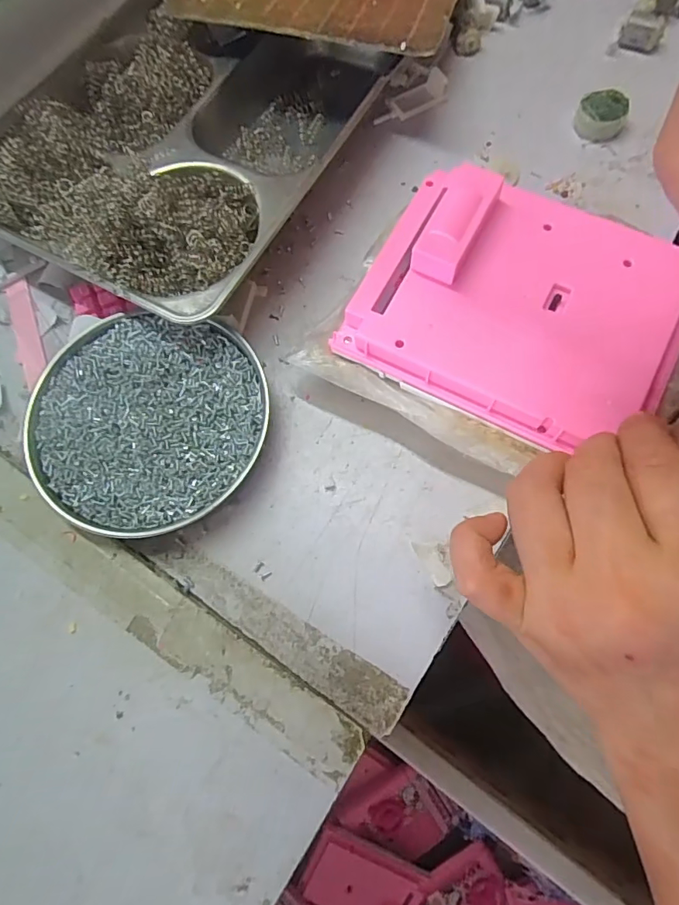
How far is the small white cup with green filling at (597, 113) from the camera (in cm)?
34.9
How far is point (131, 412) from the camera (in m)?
0.275
